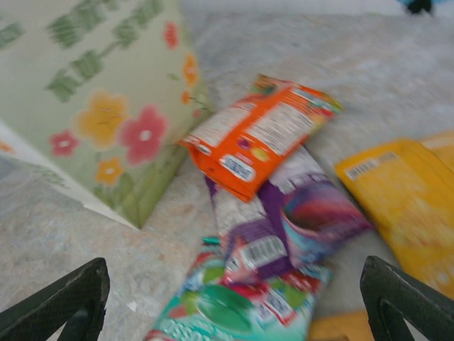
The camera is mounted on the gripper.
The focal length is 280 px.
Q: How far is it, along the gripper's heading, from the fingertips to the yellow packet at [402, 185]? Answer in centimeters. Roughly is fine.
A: 15 cm
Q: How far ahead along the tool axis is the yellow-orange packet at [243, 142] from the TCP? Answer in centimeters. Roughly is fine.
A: 21 cm
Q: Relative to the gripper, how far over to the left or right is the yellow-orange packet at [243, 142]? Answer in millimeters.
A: 10 mm to the right
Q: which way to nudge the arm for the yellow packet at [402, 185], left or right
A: Right
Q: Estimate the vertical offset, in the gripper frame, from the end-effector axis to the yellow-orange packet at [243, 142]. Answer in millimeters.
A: 31 mm down
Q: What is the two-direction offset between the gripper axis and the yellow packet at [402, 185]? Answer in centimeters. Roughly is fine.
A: 15 cm to the right, 5 cm down
